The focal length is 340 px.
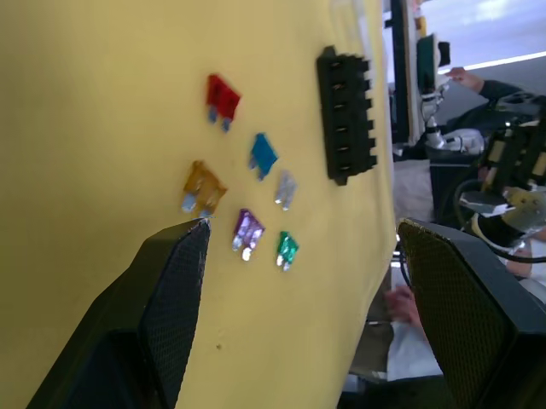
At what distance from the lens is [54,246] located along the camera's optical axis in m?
0.08

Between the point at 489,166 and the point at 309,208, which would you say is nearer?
the point at 309,208

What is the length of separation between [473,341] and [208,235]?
0.07 metres

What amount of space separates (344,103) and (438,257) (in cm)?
19.7

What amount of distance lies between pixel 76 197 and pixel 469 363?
9.6 cm

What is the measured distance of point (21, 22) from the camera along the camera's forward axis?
7.4 cm

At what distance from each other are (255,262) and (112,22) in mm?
109

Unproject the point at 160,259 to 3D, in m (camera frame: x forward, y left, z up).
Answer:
(0.071, 0.024, -0.012)

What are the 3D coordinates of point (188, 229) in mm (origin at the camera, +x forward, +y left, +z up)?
(87, 22, -7)

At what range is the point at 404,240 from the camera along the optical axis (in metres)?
0.10

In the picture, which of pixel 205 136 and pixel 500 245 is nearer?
pixel 205 136

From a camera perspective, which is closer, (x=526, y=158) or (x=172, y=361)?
(x=172, y=361)

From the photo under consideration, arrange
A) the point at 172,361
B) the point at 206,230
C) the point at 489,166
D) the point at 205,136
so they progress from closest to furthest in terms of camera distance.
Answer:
the point at 172,361, the point at 206,230, the point at 205,136, the point at 489,166

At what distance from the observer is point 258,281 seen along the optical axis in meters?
0.16

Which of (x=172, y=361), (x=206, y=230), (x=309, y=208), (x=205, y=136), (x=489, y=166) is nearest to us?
(x=172, y=361)

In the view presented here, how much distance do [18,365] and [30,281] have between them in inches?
0.68

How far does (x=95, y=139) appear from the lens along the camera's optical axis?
90mm

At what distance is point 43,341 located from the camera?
0.07 m

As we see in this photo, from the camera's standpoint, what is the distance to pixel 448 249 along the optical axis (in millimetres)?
75

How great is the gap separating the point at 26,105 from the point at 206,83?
2.69 inches

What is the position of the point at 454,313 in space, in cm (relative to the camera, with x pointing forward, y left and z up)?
(7.2, -4.0, -2.4)

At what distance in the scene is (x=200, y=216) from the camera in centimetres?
12.5

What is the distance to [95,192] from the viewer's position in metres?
0.09
